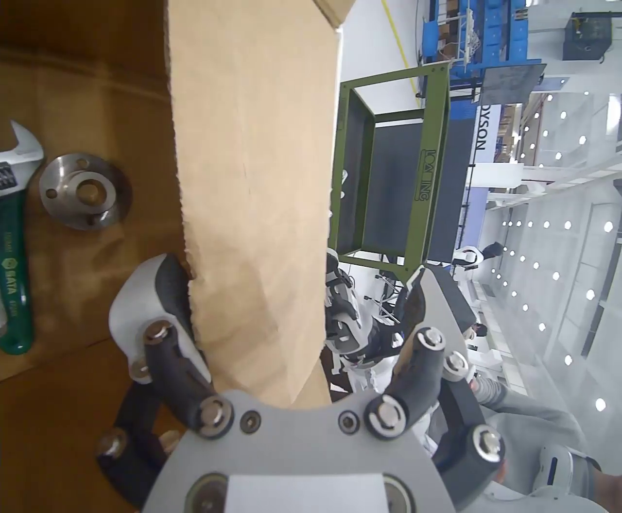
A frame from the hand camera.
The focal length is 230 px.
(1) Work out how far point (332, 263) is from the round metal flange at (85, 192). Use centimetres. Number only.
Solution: 21.1
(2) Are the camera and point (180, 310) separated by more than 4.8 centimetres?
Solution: yes
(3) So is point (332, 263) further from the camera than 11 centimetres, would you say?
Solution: yes
